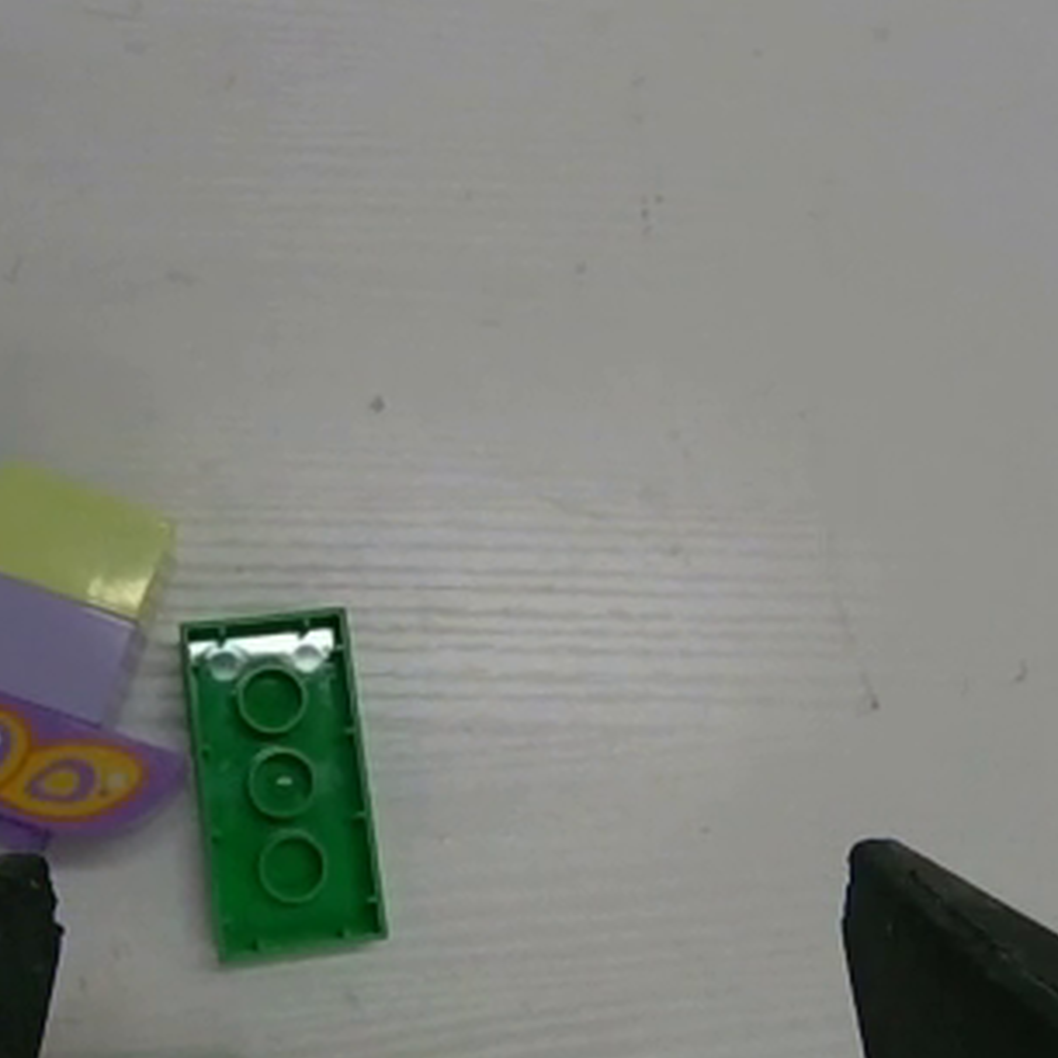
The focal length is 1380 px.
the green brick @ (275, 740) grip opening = 3.1 centimetres
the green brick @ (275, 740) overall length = 6.4 centimetres
